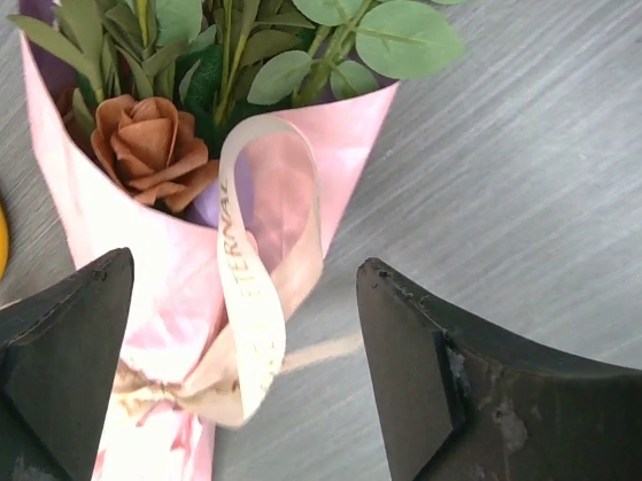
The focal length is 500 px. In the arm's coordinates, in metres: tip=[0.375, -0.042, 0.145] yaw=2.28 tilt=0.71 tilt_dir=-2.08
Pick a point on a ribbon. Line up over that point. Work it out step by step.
Ribbon: at (219, 394)
Where the gripper would land: (298, 204)
Gap right in the image ≈ -0.035 m
Gap up in the image ≈ -0.096 m
Image right, in the arm's axes = (cos(yaw), sin(yaw)) = (cos(2.28), sin(2.28)) = (-0.651, 0.759)
Image up, in the arm's axes = (-sin(yaw), cos(yaw)) = (-0.759, -0.651)
Move = gap right × image right + gap up × image up = -0.035 × (-0.651, 0.759) + (-0.096) × (-0.759, -0.651) = (0.096, 0.036) m
New position = tip + move = (0.375, -0.042) + (0.096, 0.036) = (0.471, -0.006) m
Length of the move = √(0.096² + 0.036²) = 0.103 m
Lined up already (within 0.02 m)? 0.103 ≥ 0.02, so no
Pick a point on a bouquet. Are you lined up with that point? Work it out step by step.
Bouquet: at (223, 44)
Where the gripper would land: (298, 204)
Gap right in the image ≈ -0.037 m
Gap up in the image ≈ 0.072 m
Image right, in the arm's axes = (cos(yaw), sin(yaw)) = (cos(2.28), sin(2.28)) = (-0.651, 0.759)
Image up, in the arm's axes = (-sin(yaw), cos(yaw)) = (-0.759, -0.651)
Move = gap right × image right + gap up × image up = -0.037 × (-0.651, 0.759) + 0.072 × (-0.759, -0.651) = (-0.031, -0.075) m
New position = tip + move = (0.375, -0.042) + (-0.031, -0.075) = (0.344, -0.117) m
Length of the move = √((-0.031)² + (-0.075)²) = 0.081 m
Lined up (within 0.02 m)? 0.081 ≥ 0.02, so no
